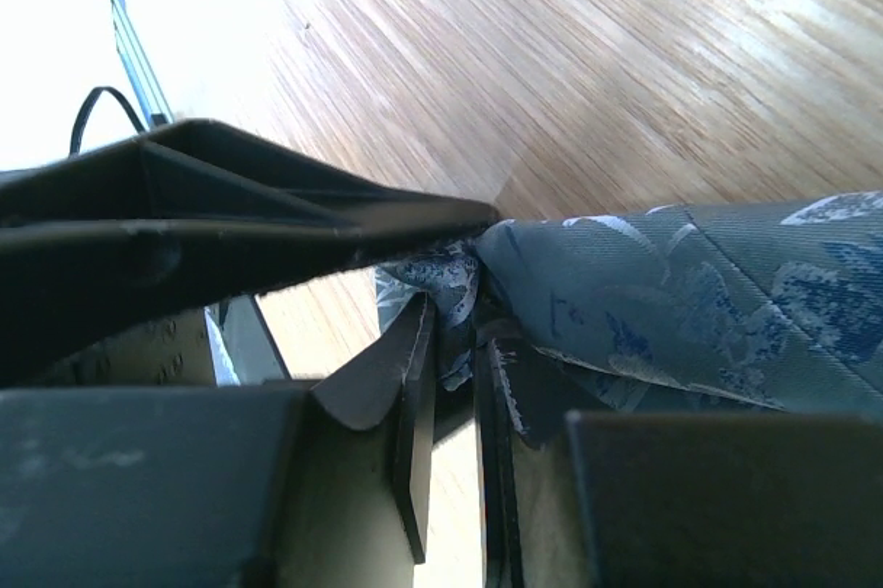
Can you see if the fabric at pixel [766, 305] is left of the fingertips?
Answer:
no
